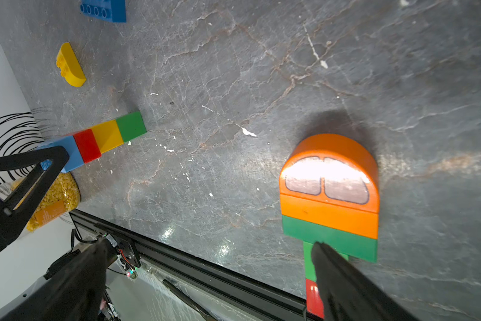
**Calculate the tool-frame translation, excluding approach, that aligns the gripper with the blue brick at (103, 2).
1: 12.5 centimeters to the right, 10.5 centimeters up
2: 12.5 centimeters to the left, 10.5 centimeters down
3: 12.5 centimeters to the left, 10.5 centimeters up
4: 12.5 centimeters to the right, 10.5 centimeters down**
3

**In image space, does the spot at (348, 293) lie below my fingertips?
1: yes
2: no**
1

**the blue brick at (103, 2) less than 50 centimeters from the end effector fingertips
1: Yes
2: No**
1

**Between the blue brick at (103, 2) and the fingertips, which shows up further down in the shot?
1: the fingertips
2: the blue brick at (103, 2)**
1

